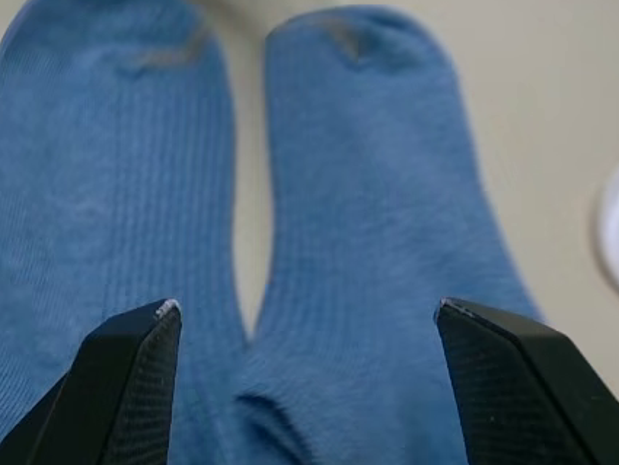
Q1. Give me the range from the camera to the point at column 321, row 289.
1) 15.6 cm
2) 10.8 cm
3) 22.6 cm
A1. 1

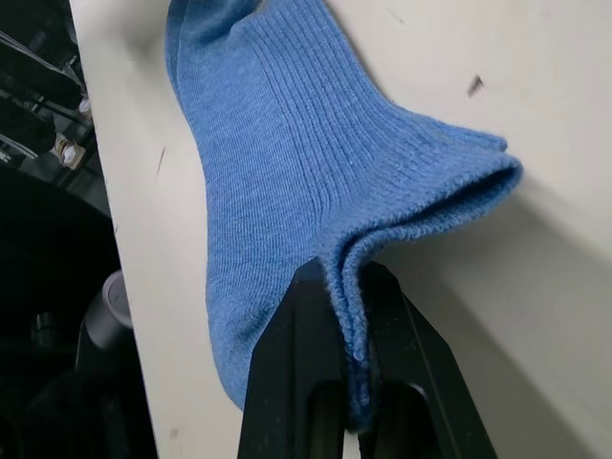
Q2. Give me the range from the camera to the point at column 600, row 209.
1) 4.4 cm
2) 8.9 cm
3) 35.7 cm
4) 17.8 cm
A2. 2

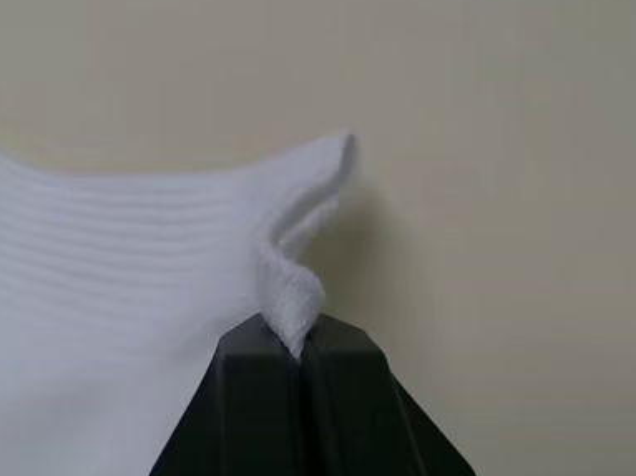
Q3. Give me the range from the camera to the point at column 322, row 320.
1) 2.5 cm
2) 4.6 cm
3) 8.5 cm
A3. 3

